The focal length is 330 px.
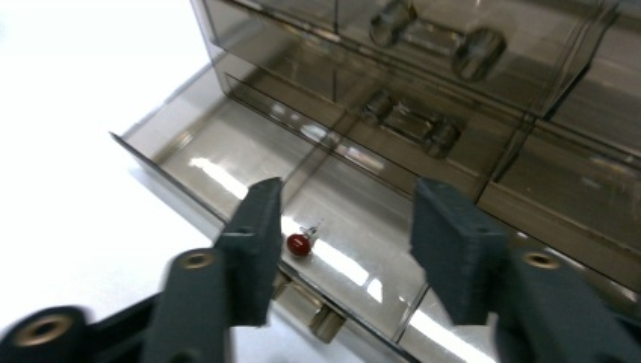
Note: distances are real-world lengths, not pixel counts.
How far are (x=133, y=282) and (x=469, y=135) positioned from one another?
0.489 ft

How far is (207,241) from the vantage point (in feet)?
0.50

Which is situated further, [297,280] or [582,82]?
[297,280]

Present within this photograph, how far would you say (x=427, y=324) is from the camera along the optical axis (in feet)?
0.42

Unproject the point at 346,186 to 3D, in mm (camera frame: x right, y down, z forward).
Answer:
(13, 3, 165)

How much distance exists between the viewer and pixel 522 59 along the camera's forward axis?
3.28 inches

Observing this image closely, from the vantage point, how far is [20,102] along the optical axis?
0.687 ft

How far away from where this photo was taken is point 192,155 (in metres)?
0.18

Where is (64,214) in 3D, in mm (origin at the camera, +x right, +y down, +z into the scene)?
(-128, 17, 164)

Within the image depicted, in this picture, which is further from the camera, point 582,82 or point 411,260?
point 411,260

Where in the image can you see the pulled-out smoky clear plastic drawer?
(227, 162)

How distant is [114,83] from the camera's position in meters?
0.21

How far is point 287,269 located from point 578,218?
0.10 metres

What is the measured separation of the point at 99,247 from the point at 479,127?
170 millimetres

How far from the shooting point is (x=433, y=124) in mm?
113

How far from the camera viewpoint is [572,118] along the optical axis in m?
0.09

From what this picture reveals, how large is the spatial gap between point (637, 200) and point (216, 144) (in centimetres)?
17.4

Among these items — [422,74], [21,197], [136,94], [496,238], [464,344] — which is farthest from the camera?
[136,94]
